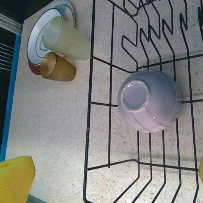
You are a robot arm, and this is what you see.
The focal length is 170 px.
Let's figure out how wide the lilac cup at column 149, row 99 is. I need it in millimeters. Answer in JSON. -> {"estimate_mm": 106}
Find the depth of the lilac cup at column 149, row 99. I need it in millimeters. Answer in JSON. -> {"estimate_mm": 247}
